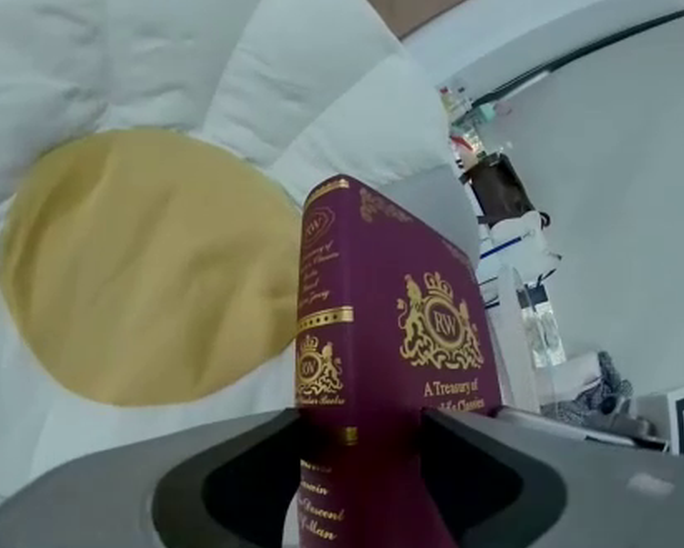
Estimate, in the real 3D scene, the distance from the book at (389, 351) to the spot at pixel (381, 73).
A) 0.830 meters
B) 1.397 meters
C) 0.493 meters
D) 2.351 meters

C

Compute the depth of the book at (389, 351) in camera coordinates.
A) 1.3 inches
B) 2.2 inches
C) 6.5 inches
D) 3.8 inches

D

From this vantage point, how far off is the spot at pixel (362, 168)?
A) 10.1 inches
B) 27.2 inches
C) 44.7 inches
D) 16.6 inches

D

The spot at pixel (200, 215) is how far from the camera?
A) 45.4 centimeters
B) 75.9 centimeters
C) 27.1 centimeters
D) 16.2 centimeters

C

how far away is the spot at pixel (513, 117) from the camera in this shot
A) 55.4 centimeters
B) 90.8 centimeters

B

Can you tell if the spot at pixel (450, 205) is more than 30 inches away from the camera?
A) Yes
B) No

B

